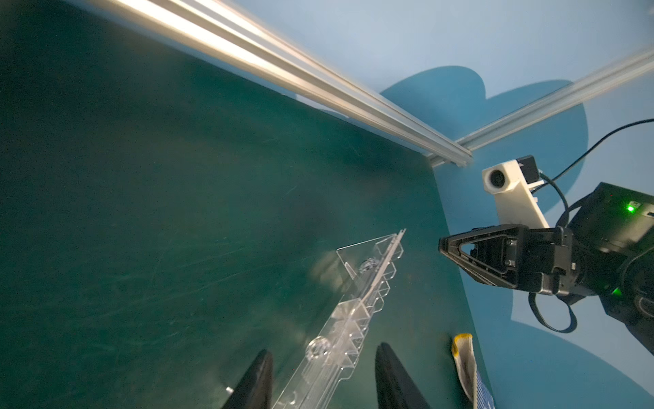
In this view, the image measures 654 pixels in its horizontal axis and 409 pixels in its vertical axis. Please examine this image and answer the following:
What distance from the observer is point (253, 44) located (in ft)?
0.660

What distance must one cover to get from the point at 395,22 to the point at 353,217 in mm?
242

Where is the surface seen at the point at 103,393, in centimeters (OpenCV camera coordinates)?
(-14.8, 10.4, 15.3)

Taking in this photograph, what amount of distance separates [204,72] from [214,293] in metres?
0.228

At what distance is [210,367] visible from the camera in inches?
7.75

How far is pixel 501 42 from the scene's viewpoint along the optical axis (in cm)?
34.1

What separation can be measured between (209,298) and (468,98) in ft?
1.871

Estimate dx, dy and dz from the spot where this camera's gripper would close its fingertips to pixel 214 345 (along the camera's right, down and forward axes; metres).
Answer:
(-0.095, 0.047, 0.109)

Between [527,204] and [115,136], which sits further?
[527,204]

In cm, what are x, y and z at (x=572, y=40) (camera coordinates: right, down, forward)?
(40.5, -28.3, 37.2)

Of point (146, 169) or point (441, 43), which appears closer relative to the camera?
point (146, 169)

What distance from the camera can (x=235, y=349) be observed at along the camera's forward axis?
21.4cm

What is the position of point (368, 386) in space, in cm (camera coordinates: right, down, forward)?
(6.5, 20.6, 31.5)

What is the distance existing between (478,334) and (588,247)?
53.5cm

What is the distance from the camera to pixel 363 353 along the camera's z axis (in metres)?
0.324

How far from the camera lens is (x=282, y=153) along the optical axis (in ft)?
1.005

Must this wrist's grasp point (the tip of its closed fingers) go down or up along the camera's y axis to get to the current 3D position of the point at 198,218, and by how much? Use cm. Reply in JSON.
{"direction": "up", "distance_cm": 5.8}

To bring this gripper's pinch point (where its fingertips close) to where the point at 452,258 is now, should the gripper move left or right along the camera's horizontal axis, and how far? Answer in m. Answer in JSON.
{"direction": "right", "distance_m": 0.145}

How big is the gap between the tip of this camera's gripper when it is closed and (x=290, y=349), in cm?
17.7

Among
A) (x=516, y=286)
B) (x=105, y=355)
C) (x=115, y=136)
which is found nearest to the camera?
(x=105, y=355)

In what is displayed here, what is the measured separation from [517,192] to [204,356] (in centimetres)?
35.7

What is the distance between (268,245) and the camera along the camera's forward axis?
0.858 feet

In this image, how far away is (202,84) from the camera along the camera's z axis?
0.829 ft

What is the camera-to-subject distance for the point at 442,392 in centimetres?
44.2

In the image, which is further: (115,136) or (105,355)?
(115,136)

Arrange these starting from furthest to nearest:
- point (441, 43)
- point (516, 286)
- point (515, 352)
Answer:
point (515, 352), point (441, 43), point (516, 286)

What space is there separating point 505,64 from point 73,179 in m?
0.594
